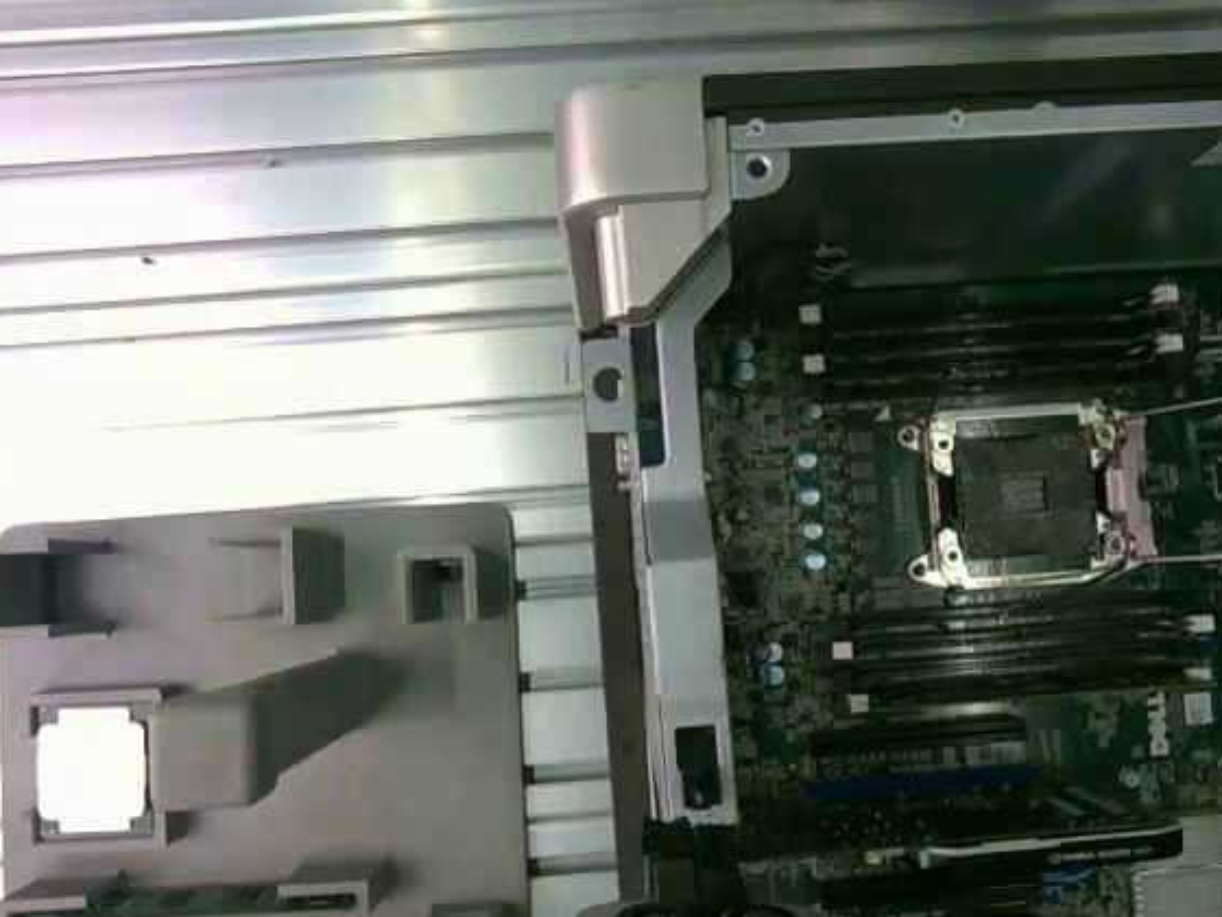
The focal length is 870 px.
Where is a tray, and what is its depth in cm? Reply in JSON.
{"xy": [382, 629], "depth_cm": 36.6}
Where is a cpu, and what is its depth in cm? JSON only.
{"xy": [94, 771], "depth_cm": 34.6}
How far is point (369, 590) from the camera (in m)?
0.37
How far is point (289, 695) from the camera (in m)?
0.27
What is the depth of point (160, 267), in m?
0.38
